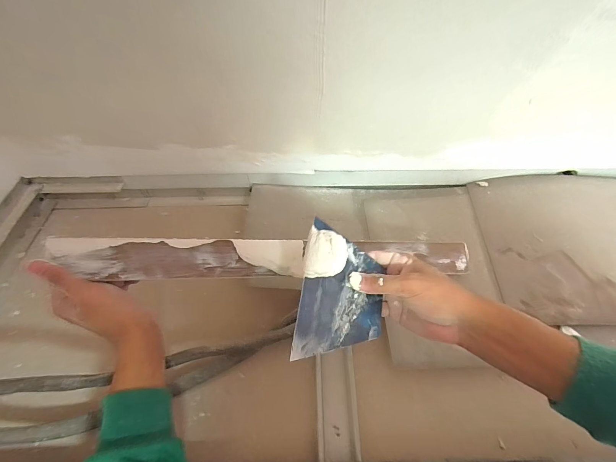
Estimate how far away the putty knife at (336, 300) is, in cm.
32.9
